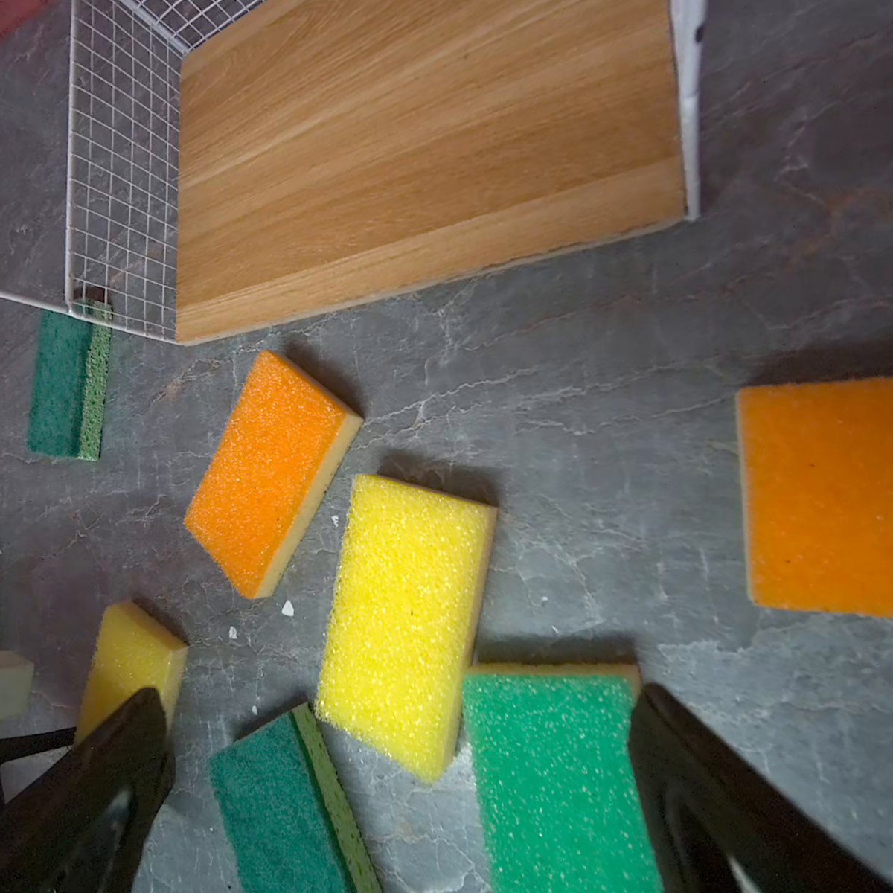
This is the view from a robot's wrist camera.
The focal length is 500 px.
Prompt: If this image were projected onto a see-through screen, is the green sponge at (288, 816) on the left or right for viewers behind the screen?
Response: Right

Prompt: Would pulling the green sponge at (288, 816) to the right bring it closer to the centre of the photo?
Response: Yes

